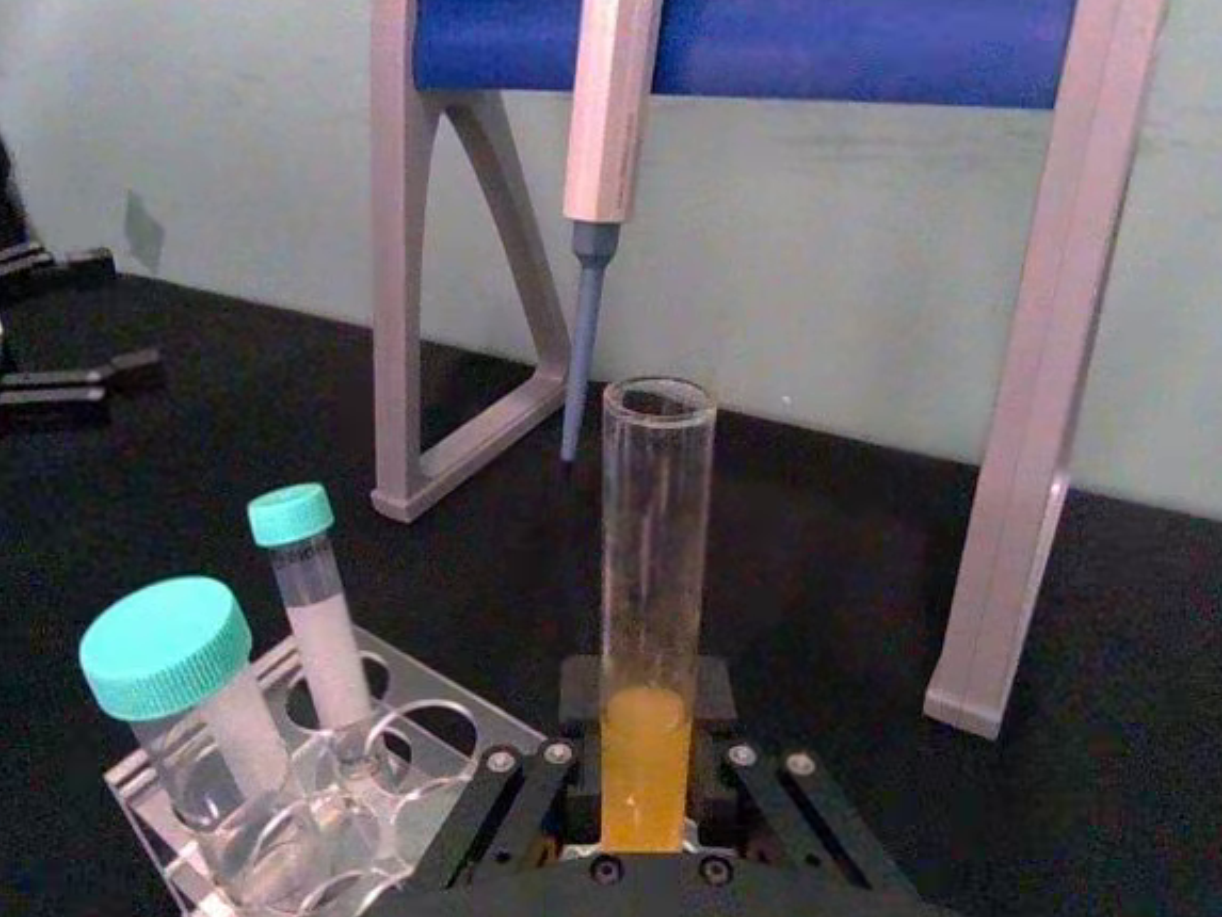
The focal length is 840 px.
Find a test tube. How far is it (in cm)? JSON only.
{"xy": [649, 779], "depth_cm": 14.2}
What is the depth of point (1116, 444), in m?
0.400
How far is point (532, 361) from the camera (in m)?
0.587
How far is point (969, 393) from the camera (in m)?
0.429
